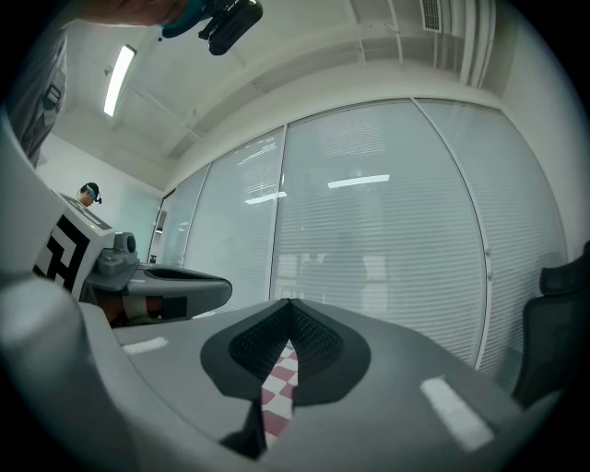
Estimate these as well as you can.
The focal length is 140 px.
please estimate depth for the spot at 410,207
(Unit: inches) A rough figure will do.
20
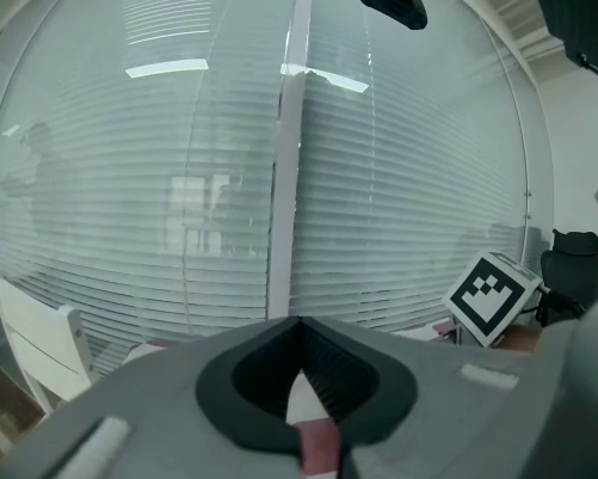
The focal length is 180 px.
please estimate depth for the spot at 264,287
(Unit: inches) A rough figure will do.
11
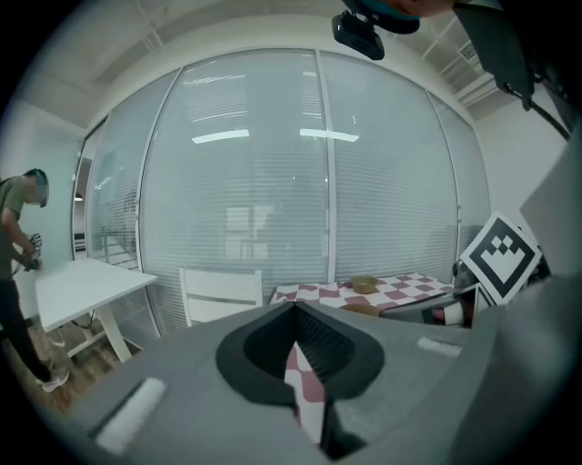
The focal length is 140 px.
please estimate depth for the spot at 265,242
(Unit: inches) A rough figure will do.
22
